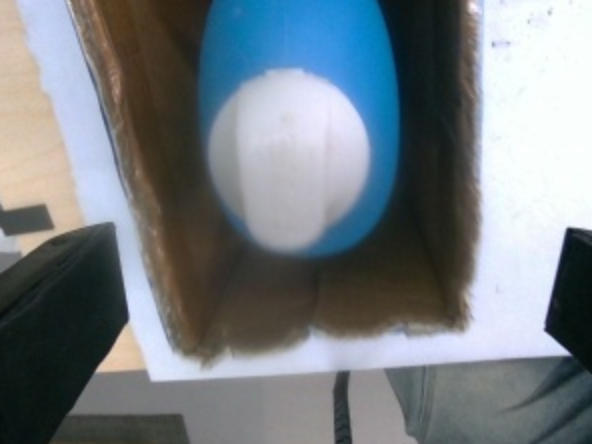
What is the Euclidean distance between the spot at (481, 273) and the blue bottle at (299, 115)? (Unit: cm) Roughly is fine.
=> 24
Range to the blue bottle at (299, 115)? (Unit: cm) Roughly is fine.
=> 10
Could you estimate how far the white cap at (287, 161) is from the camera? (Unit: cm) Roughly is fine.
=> 10
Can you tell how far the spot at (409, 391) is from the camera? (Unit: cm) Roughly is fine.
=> 47
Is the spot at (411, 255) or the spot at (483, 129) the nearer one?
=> spot at (411, 255)
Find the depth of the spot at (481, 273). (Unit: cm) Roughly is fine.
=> 30
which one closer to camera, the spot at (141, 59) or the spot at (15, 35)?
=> spot at (141, 59)
